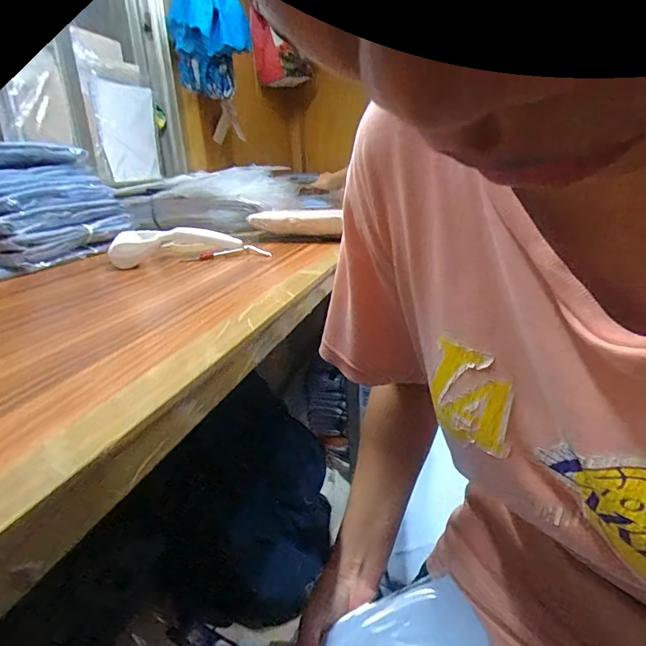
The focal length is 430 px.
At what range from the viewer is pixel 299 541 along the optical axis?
2.803ft

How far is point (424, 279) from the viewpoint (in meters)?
0.268

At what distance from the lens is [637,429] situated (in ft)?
0.588

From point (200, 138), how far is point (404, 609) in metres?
1.513

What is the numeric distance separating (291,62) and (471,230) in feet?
6.860

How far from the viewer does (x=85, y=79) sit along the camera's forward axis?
1083 millimetres

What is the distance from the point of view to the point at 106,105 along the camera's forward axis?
1159mm

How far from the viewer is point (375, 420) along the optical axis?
0.467 m

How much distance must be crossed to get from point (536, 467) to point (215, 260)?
514 millimetres

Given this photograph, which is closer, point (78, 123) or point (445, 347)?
point (445, 347)

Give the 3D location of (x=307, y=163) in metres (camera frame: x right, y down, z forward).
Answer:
(-0.082, -0.842, 2.294)

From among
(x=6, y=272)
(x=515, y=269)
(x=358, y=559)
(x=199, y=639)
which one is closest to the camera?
(x=515, y=269)

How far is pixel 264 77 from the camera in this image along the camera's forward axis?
73.78 inches

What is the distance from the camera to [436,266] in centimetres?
25.8

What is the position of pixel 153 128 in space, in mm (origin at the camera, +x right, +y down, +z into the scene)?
(-529, -606, 1355)

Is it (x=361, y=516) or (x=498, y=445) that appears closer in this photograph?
(x=498, y=445)

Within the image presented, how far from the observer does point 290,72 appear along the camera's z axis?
1.961 m

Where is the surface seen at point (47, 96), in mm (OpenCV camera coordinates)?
(-595, -490, 937)

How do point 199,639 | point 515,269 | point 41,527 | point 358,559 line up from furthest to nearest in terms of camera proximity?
point 199,639 → point 358,559 → point 515,269 → point 41,527

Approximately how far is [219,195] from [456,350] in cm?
73.3

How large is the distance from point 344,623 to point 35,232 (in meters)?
0.626

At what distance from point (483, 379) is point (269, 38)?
207.6cm

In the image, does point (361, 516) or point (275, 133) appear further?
point (275, 133)
